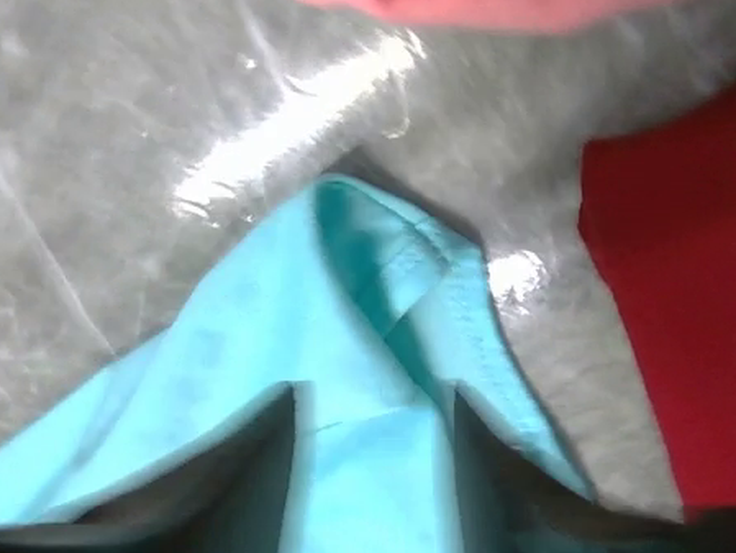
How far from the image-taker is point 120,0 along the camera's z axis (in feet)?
0.621

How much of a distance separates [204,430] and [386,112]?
0.445 ft

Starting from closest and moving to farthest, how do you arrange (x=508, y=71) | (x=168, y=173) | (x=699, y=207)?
(x=699, y=207)
(x=508, y=71)
(x=168, y=173)

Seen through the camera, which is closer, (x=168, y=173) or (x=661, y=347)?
(x=661, y=347)

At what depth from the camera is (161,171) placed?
212 millimetres

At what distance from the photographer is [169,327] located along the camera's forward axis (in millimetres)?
243

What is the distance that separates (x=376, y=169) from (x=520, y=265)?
2.00 inches

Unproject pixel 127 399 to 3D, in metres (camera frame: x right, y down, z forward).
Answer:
(-0.097, 0.050, 0.260)

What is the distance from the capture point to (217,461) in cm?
9.6

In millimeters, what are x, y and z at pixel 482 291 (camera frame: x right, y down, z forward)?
(35, 5, 197)

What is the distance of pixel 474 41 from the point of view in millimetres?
166

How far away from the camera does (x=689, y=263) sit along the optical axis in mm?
151

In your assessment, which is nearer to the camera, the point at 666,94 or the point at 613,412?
the point at 666,94

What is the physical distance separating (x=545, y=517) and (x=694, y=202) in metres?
0.103

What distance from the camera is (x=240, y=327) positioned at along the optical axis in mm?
210

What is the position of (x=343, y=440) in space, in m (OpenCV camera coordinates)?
(-0.009, 0.061, 0.238)

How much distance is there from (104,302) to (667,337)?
0.646ft

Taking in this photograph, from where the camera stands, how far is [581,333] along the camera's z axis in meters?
0.195

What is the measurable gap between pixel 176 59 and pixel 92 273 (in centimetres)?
9.1

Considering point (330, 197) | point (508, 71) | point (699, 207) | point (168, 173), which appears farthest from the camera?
point (168, 173)

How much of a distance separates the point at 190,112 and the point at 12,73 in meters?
0.062

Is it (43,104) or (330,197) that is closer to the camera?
(330,197)

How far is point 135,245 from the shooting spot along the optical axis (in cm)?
23.0
